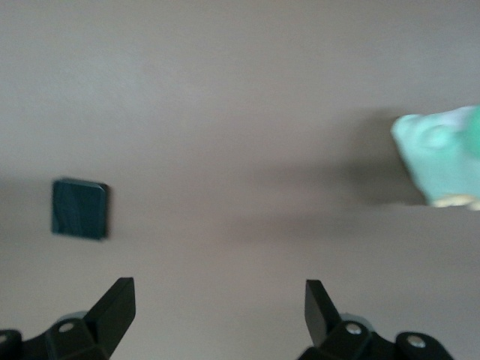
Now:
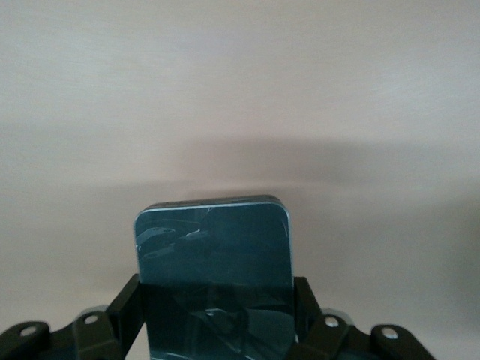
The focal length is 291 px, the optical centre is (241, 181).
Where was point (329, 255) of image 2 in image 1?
[274, 161]
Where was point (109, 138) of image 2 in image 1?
[147, 108]
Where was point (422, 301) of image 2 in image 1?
[336, 186]
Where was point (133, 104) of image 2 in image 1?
[157, 89]
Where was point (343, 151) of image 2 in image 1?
[271, 100]
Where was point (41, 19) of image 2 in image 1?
[110, 52]
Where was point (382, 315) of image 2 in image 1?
[313, 197]
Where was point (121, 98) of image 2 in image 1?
[151, 86]
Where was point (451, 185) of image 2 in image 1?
[338, 112]
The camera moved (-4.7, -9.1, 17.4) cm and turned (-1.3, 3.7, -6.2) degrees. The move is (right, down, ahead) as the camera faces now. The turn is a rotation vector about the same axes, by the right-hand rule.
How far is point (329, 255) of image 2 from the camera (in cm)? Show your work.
Same point in image 1: (274, 161)
Lens distortion: small
Corrected for the turn = (274, 161) rotated by (1.3, -3.7, 6.2) degrees = (257, 157)
Disparity in y = 157 − 255 = -98 px
Pixels from centre = 157 − 181 = -24 px
Depth = (focal length × move down − pixels from centre × move ahead) ÷ disparity = (291 × (-9.1) − (-24) × 17.4) ÷ (-98) = (-2648.1 − (-417.6)) ÷ (-98) = -2230.5 ÷ (-98) = 22.8 cm
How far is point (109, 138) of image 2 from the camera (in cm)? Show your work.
Same point in image 1: (147, 108)
Lens distortion: small
Corrected for the turn = (147, 108) rotated by (1.3, -3.7, 6.2) degrees = (134, 88)
Disparity in y = 88 − 138 = -50 px
Pixels from centre = 88 − 181 = -93 px
Depth = (focal length × move down − pixels from centre × move ahead) ÷ disparity = (291 × (-9.1) − (-93) × 17.4) ÷ (-50) = (-2648.1 − (-1618.2)) ÷ (-50) = -1029.9 ÷ (-50) = 20.6 cm
